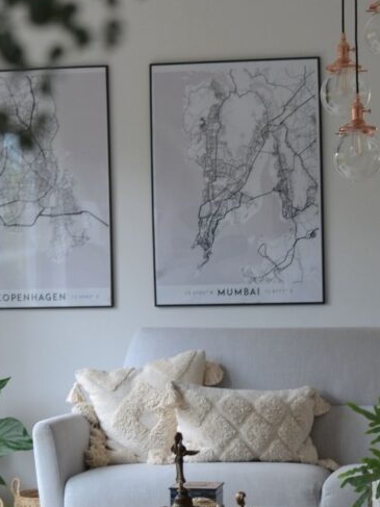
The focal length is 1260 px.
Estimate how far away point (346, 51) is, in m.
4.234
